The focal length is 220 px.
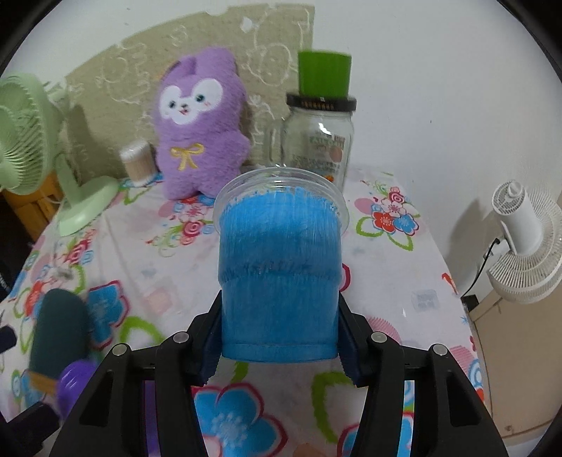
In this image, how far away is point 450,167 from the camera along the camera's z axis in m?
0.337

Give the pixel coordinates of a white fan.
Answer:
[523,242]

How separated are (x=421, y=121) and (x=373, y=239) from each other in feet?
0.870

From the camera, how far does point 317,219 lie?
90 mm

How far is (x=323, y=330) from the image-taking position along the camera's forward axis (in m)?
0.079

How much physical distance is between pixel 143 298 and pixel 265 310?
168 mm

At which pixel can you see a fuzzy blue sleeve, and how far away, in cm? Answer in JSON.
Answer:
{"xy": [280, 274], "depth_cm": 8.0}

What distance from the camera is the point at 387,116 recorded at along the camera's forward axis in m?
0.288

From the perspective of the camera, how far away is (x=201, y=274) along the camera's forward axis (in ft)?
0.658

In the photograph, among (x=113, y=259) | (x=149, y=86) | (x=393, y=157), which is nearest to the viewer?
(x=113, y=259)

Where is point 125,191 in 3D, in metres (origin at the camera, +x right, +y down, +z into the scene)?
(-0.285, -0.090, 0.320)

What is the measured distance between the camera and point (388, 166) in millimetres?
357

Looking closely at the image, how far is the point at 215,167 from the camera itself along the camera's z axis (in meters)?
0.252

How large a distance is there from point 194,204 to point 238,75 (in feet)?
0.677

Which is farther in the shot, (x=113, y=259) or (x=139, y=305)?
(x=113, y=259)

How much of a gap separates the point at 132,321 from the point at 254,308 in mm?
162

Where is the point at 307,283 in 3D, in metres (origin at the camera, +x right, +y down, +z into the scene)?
(0.011, 0.016, 0.080)

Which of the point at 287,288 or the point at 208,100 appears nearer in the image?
the point at 287,288

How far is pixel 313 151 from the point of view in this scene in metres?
0.198
